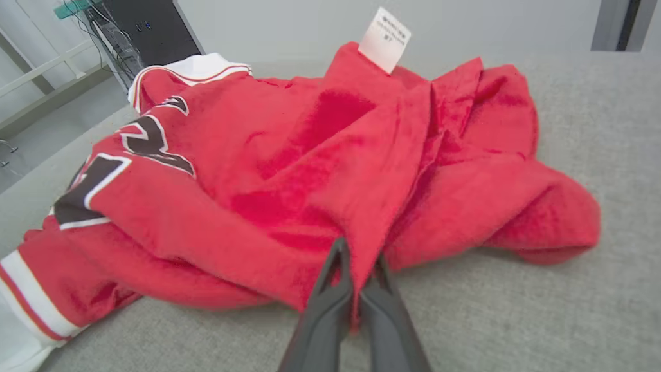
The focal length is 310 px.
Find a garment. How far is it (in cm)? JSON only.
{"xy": [258, 168], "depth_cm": 17.7}
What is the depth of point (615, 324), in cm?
9.6
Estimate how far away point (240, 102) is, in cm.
24.4
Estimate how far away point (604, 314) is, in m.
0.099
